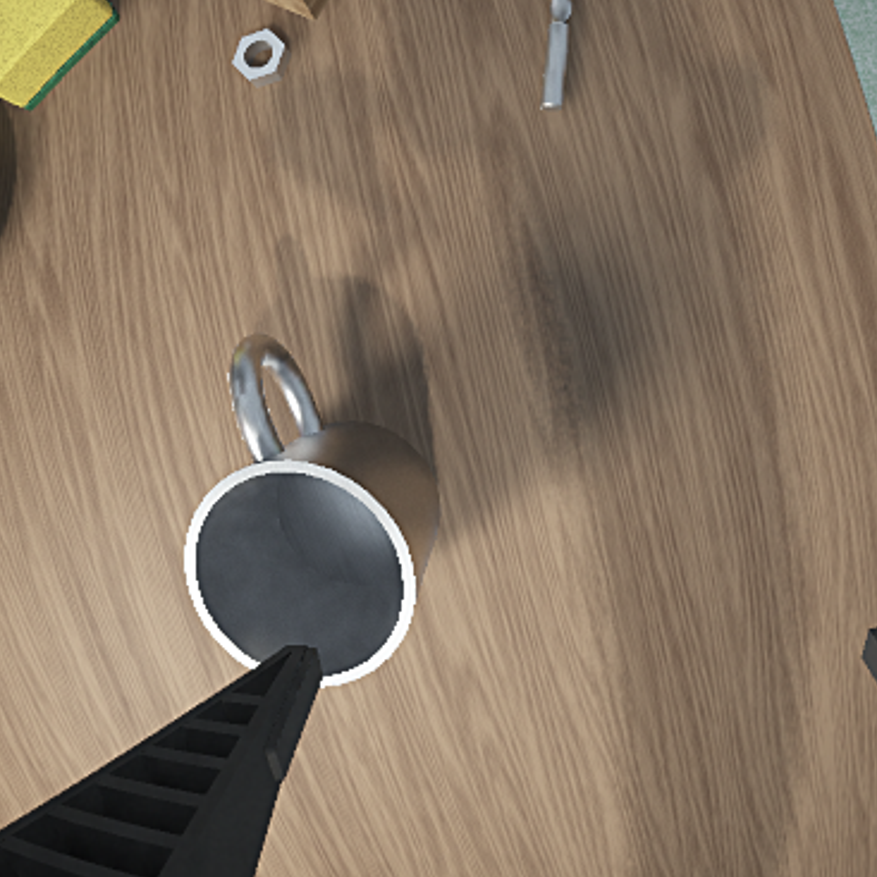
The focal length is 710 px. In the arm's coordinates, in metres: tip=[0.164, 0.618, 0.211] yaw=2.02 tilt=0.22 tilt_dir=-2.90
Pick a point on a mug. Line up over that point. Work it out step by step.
Mug: at (311, 529)
Going straight down, the gripper lands at: (545, 480)
Error right in the picture ≈ -0.090 m
Error up in the picture ≈ -0.019 m
Picture right, in the arm's axes = (cos(yaw), sin(yaw)) = (cos(2.02), sin(2.02)) = (-0.434, 0.901)
Picture up, in the arm's axes = (-sin(yaw), cos(yaw)) = (-0.901, -0.434)
Move = error right * picture right + error up * picture up = -0.090 * (-0.434, 0.901) + (-0.019) * (-0.901, -0.434) = (0.056, -0.073) m
Goal = tip + move = (0.164, 0.618) + (0.056, -0.073) = (0.220, 0.545) m
Distance to move = sqrt(0.056^2 + (-0.073)^2) = 0.092 m
Lined up before moving (within 0.02 m)? 0.092 >= 0.02, so no
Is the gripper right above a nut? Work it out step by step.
Nut: at (252, 48)
Going straight down, the gripper lands at: (545, 480)
Error right in the picture ≈ -0.114 m
Error up in the picture ≈ 0.169 m
Picture right, in the arm's axes = (cos(yaw), sin(yaw)) = (cos(2.02), sin(2.02)) = (-0.434, 0.901)
Picture up, in the arm's axes = (-sin(yaw), cos(yaw)) = (-0.901, -0.434)
Move = error right * picture right + error up * picture up = -0.114 * (-0.434, 0.901) + 0.169 * (-0.901, -0.434) = (-0.103, -0.176) m
Goal = tip + move = (0.164, 0.618) + (-0.103, -0.176) = (0.061, 0.442) m
Distance to move = sqrt((-0.103)^2 + (-0.176)^2) = 0.204 m
Lined up (within 0.02 m)? 0.204 >= 0.02, so no
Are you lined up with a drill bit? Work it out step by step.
Drill bit: at (557, 29)
Going straight down, the gripper lands at: (545, 480)
Error right in the picture ≈ 0.006 m
Error up in the picture ≈ 0.171 m
Picture right, in the arm's axes = (cos(yaw), sin(yaw)) = (cos(2.02), sin(2.02)) = (-0.434, 0.901)
Picture up, in the arm's axes = (-sin(yaw), cos(yaw)) = (-0.901, -0.434)
Move = error right * picture right + error up * picture up = 0.006 * (-0.434, 0.901) + 0.171 * (-0.901, -0.434) = (-0.157, -0.069) m
Goal = tip + move = (0.164, 0.618) + (-0.157, -0.069) = (0.007, 0.549) m
Distance to move = sqrt((-0.157)^2 + (-0.069)^2) = 0.171 m
Lined up (within 0.02 m)? 0.171 >= 0.02, so no
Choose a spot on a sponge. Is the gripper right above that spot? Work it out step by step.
Sponge: at (20, 1)
Going straight down, the gripper lands at: (545, 480)
Error right in the picture ≈ -0.215 m
Error up in the picture ≈ 0.196 m
Picture right, in the arm's axes = (cos(yaw), sin(yaw)) = (cos(2.02), sin(2.02)) = (-0.434, 0.901)
Picture up, in the arm's axes = (-sin(yaw), cos(yaw)) = (-0.901, -0.434)
Move = error right * picture right + error up * picture up = -0.215 * (-0.434, 0.901) + 0.196 * (-0.901, -0.434) = (-0.083, -0.279) m
Goal = tip + move = (0.164, 0.618) + (-0.083, -0.279) = (0.081, 0.339) m
Distance to move = sqrt((-0.083)^2 + (-0.279)^2) = 0.291 m
Lined up (within 0.02 m)? 0.291 >= 0.02, so no
